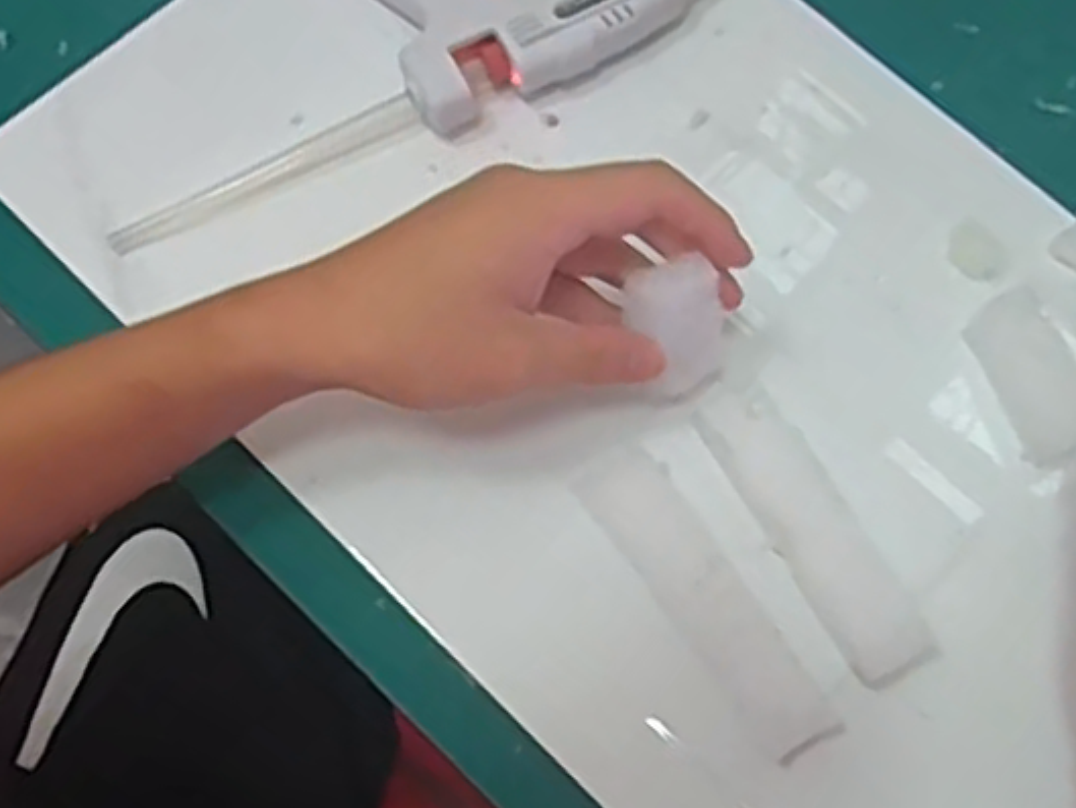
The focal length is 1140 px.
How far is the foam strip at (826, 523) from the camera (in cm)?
40.8
